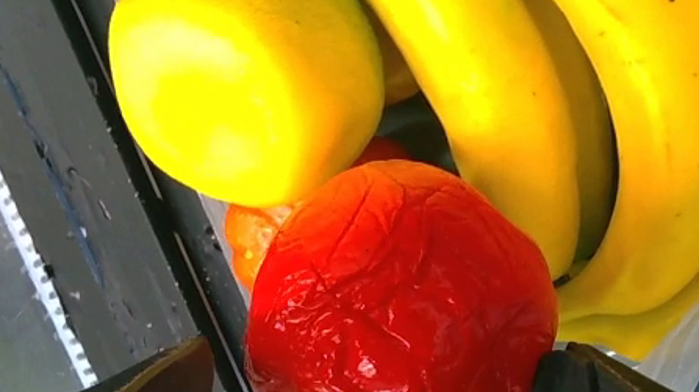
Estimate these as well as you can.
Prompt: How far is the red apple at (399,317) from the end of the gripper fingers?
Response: 26 mm

